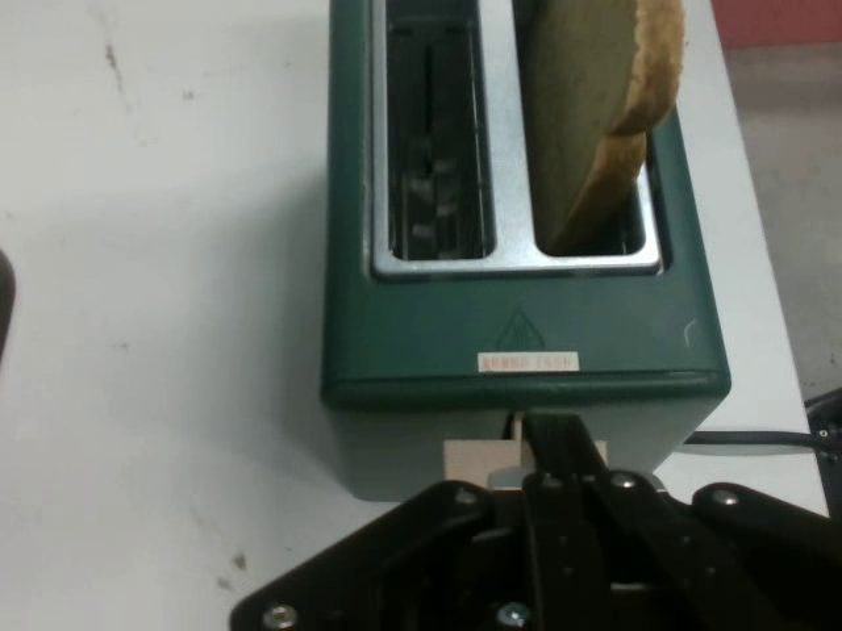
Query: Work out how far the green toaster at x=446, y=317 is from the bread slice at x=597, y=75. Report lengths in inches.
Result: The straight-line distance between the green toaster at x=446, y=317 and the bread slice at x=597, y=75 is 3.7 inches.
